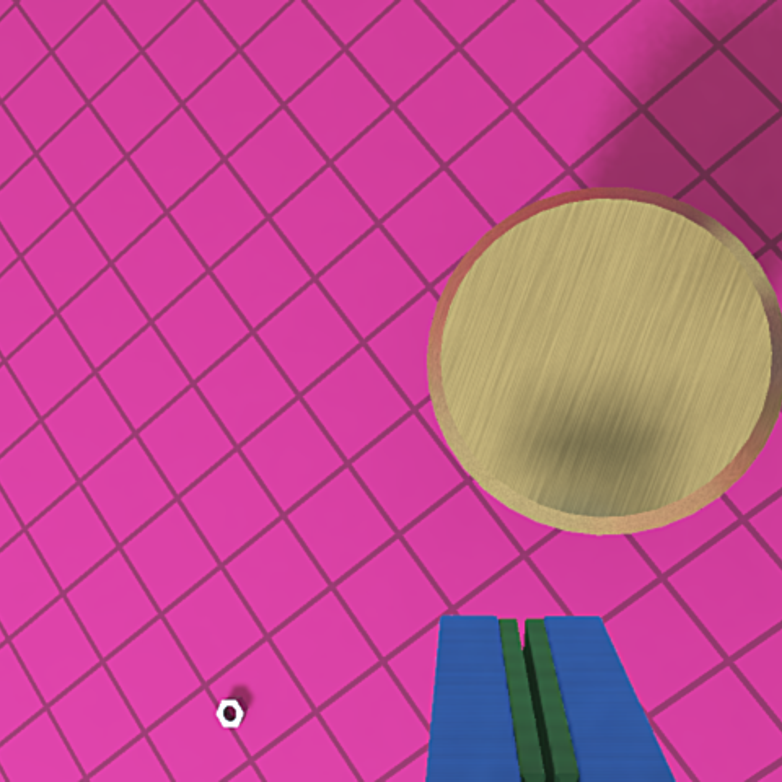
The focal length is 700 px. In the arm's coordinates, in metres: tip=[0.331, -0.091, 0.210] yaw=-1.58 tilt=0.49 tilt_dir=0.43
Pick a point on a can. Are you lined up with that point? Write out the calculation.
Can: at (608, 360)
Where the gripper would land: (565, 515)
Error right in the picture: about 0.013 m
Error up in the picture: about 0.042 m
Picture right, in the arm's axes = (cos(yaw), sin(yaw)) = (cos(-1.58), sin(-1.58)) = (-0.009, -1.000)
Picture up, in the arm's axes = (-sin(yaw), cos(yaw)) = (1.000, -0.009)
Move = error right * picture right + error up * picture up = 0.013 * (-0.009, -1.000) + 0.042 * (1.000, -0.009) = (0.042, -0.013) m
Goal = tip + move = (0.331, -0.091) + (0.042, -0.013) = (0.373, -0.104) m
Distance to move = sqrt(0.042^2 + (-0.013)^2) = 0.044 m
Lined up (within 0.02 m)? 0.044 >= 0.02, so no
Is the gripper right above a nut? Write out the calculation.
Nut: at (225, 711)
Where the gripper would land: (565, 515)
Error right in the picture: about -0.130 m
Error up in the picture: about -0.078 m
Picture right, in the arm's axes = (cos(yaw), sin(yaw)) = (cos(-1.58), sin(-1.58)) = (-0.009, -1.000)
Picture up, in the arm's axes = (-sin(yaw), cos(yaw)) = (1.000, -0.009)
Move = error right * picture right + error up * picture up = -0.130 * (-0.009, -1.000) + (-0.078) * (1.000, -0.009) = (-0.077, 0.131) m
Goal = tip + move = (0.331, -0.091) + (-0.077, 0.131) = (0.254, 0.040) m
Distance to move = sqrt((-0.077)^2 + 0.131^2) = 0.152 m
Lined up (within 0.02 m)? 0.152 >= 0.02, so no
